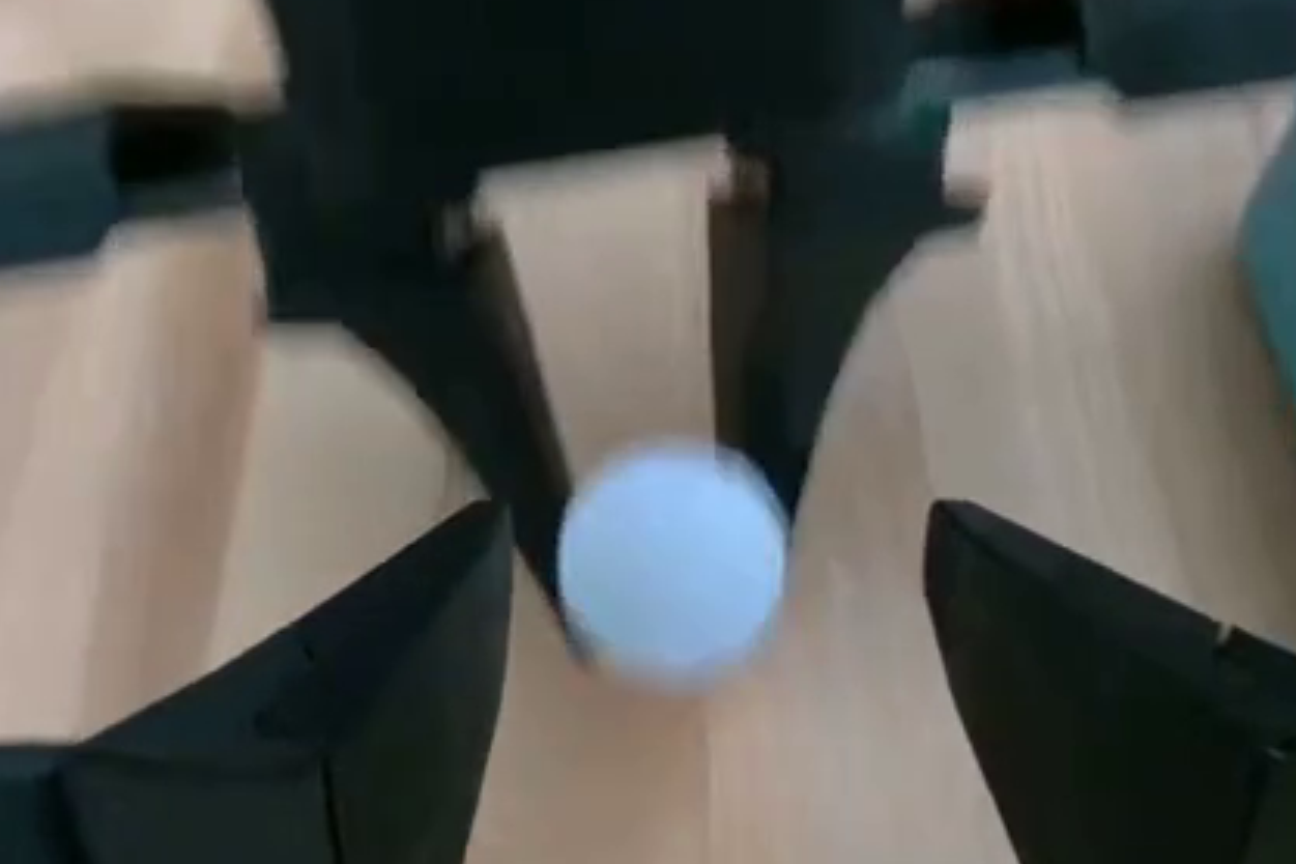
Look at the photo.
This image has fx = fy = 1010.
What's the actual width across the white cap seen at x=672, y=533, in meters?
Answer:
About 0.026 meters.
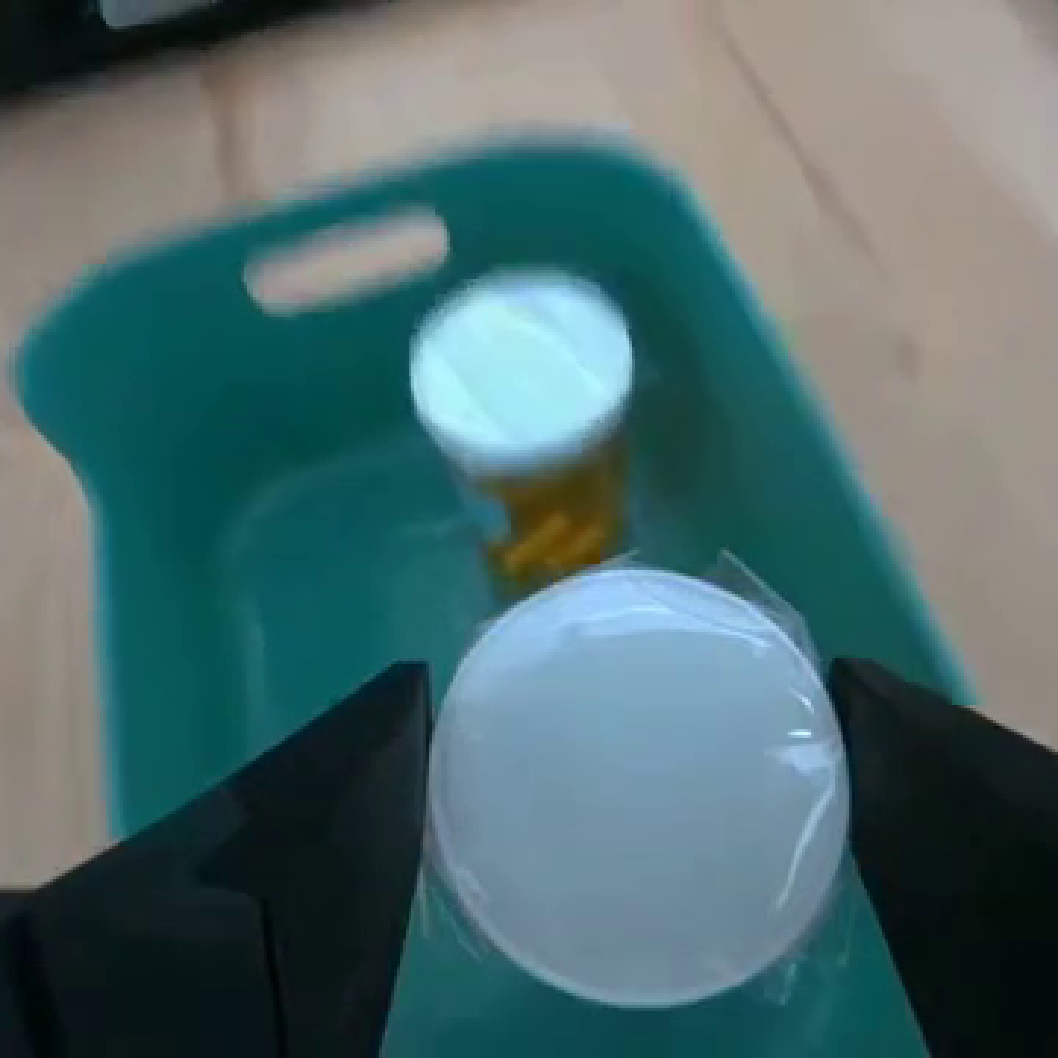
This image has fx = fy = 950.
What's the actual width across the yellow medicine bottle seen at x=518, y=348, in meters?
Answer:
About 0.039 meters.
